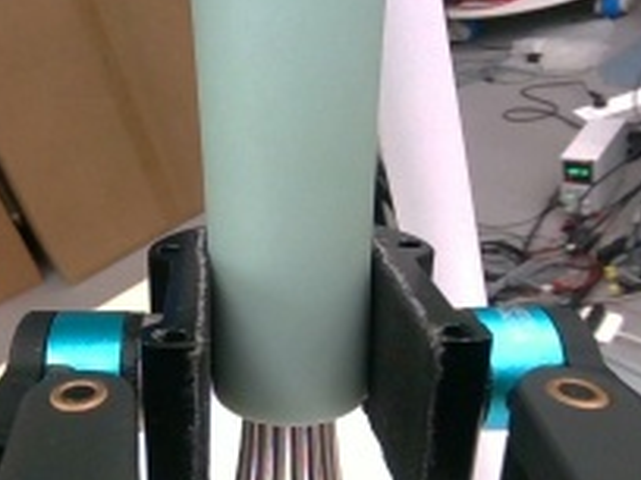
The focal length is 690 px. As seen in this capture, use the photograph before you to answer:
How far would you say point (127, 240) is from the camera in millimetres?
2091

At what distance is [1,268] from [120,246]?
1.213 ft

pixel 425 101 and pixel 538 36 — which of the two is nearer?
pixel 425 101

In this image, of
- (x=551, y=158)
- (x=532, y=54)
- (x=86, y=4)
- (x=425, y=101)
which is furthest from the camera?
(x=532, y=54)

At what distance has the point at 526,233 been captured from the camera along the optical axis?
1722 mm

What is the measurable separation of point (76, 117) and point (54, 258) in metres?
0.432

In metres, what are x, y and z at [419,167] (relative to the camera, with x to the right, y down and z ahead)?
(0.023, -0.017, 0.168)

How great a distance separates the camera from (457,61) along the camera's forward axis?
2669mm

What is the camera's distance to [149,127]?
6.581 ft

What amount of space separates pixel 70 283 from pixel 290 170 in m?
2.108

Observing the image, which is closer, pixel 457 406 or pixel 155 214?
pixel 457 406

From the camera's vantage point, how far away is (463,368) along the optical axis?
0.077 m

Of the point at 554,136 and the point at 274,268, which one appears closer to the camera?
the point at 274,268

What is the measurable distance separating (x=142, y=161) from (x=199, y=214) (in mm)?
279

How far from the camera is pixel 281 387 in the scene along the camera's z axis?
0.096 metres

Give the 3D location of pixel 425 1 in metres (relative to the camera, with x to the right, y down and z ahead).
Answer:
(0.022, -0.052, 0.155)

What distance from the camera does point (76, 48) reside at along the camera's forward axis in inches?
70.99

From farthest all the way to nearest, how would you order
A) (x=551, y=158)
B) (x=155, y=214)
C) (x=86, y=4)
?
1. (x=155, y=214)
2. (x=551, y=158)
3. (x=86, y=4)

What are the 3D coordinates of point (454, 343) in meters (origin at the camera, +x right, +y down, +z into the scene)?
(0.014, 0.011, 0.076)

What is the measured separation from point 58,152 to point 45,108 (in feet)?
0.430

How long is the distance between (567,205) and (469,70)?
40.02 inches

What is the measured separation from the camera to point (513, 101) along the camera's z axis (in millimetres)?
2289

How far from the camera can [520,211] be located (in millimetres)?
1802
